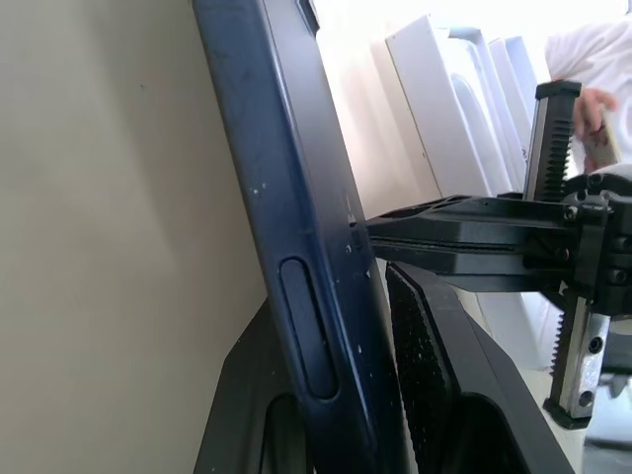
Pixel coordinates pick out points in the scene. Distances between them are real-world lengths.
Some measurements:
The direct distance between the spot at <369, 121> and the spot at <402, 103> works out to 0.04 metres.
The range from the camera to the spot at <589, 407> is 0.14 metres.
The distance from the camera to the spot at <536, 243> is 0.13 metres.
